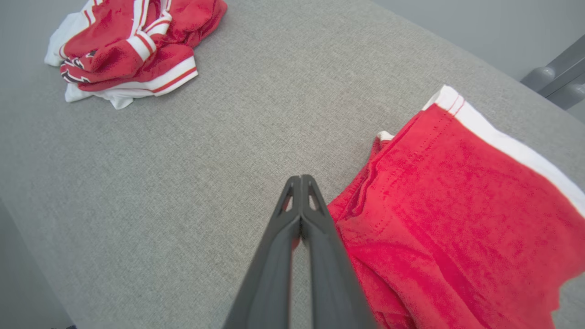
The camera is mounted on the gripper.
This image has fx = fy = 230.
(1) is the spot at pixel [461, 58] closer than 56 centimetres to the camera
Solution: Yes
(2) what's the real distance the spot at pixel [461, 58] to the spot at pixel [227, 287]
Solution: My estimate is 34.1 centimetres.
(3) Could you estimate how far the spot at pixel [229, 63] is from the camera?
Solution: It's about 24.8 centimetres away.
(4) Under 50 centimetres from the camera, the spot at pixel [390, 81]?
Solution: Yes
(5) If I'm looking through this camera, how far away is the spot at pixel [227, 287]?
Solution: Looks like 17.4 centimetres.
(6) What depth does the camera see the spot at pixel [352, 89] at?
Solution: Roughly 22.9 centimetres from the viewpoint.
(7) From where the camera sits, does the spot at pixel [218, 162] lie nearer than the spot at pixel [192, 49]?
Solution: Yes
